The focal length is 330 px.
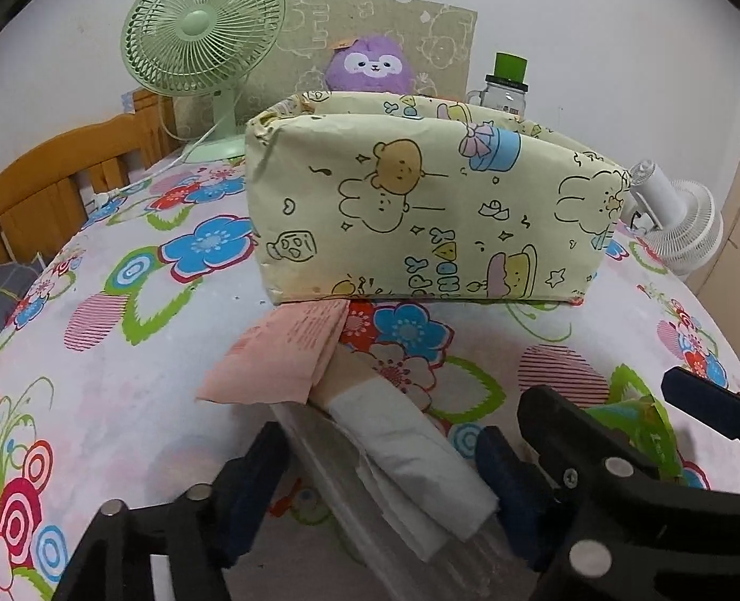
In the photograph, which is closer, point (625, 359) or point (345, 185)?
point (345, 185)

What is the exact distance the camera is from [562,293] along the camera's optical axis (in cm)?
18.0

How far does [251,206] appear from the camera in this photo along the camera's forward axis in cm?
13.4

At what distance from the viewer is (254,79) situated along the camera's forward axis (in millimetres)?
484

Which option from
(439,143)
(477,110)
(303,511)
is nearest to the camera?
(303,511)

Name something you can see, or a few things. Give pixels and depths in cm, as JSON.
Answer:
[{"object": "worktop", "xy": [109, 396], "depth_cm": 12.4}, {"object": "grey cloth roll", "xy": [418, 460], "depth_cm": 8.5}, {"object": "yellow box", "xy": [429, 210], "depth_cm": 13.9}]

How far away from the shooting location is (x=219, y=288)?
18.7 cm

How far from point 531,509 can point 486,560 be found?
50 millimetres

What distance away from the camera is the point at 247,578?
0.247 ft

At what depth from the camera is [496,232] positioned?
14.9 cm

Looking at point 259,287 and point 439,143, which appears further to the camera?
point 259,287

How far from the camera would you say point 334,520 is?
0.10 meters

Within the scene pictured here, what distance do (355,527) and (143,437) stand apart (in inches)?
3.96

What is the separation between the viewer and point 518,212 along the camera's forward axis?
0.463 feet

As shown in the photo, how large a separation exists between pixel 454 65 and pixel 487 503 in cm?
67.5

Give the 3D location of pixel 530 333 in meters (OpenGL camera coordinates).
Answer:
(0.092, -0.017, -0.172)

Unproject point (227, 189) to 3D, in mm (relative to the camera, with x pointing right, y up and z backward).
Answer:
(-151, 122, -314)

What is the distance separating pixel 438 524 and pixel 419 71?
66.3 centimetres
